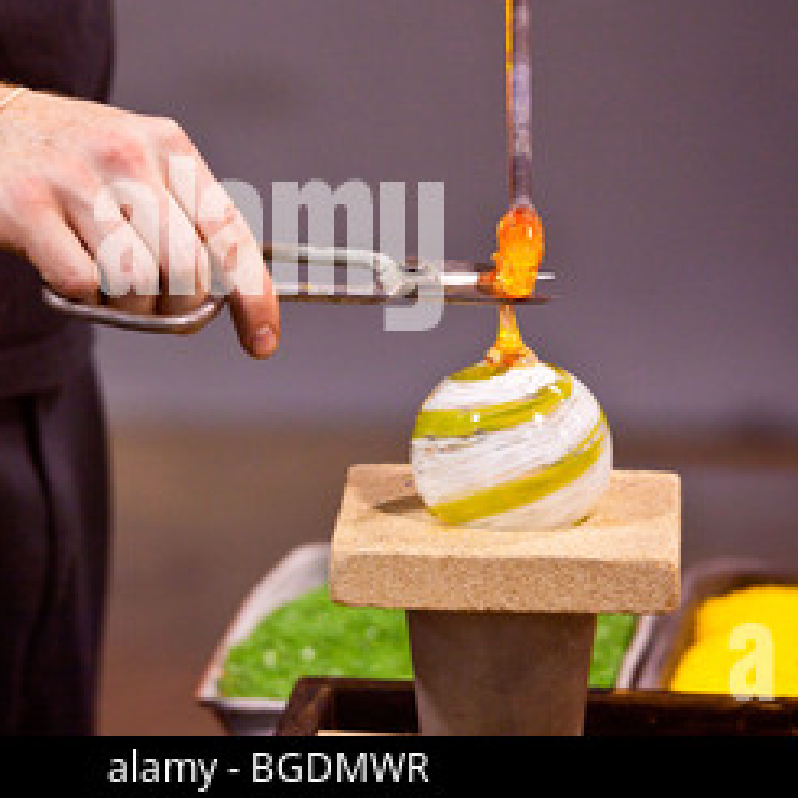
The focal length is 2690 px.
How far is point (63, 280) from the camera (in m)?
0.918
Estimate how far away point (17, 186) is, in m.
0.932
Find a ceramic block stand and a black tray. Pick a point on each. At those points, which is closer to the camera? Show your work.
Ceramic block stand: at (504, 595), depth ≈ 87.9 cm
Black tray: at (601, 712), depth ≈ 100.3 cm
Depths: 87.9 < 100.3
Answer: ceramic block stand
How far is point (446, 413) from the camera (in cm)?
91.9
